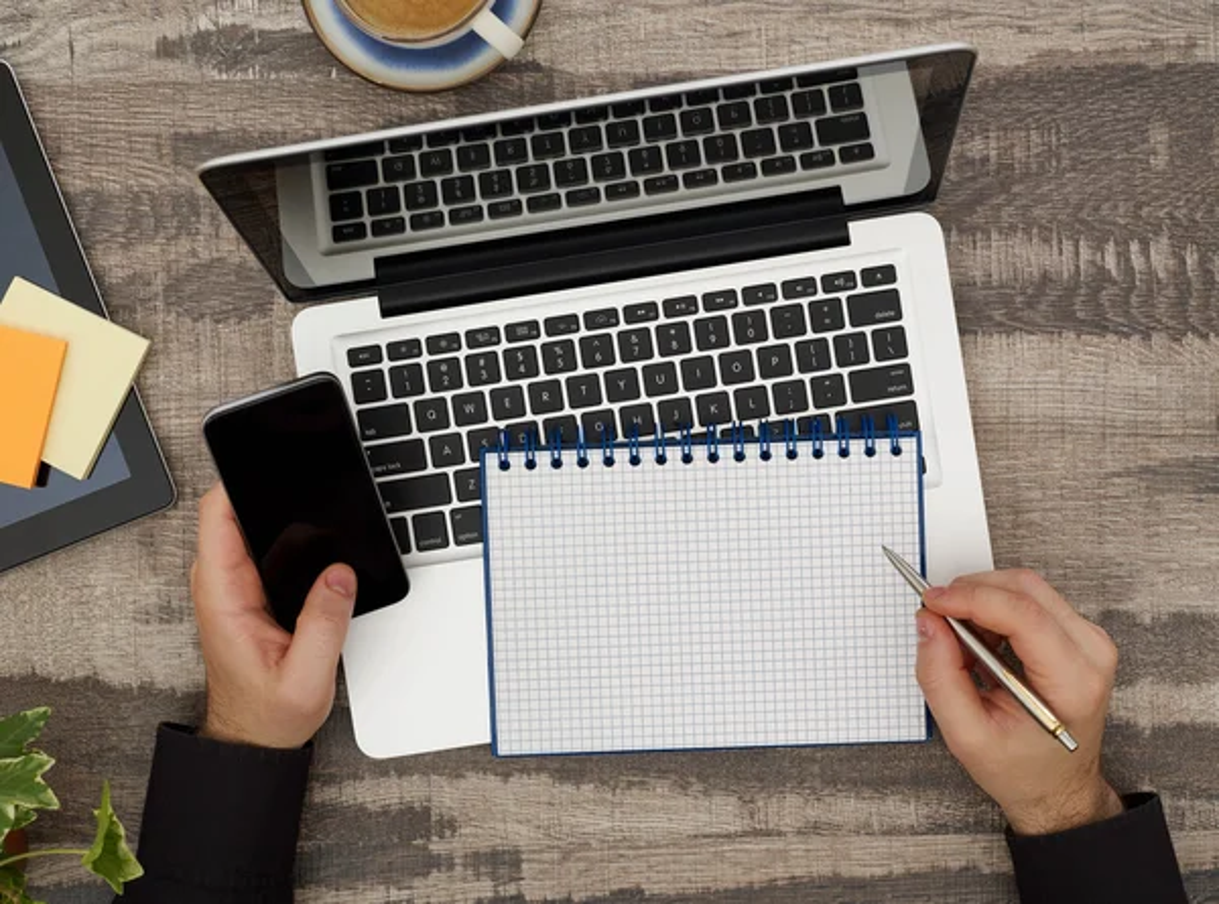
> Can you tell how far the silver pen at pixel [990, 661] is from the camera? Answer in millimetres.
approx. 768 millimetres
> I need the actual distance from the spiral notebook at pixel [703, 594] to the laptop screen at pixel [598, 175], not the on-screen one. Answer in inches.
approx. 8.1 inches
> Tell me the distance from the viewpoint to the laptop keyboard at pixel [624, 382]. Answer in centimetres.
approx. 81.1 centimetres
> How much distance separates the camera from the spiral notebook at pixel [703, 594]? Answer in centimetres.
approx. 81.7 centimetres
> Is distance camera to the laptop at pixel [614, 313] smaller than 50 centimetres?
no
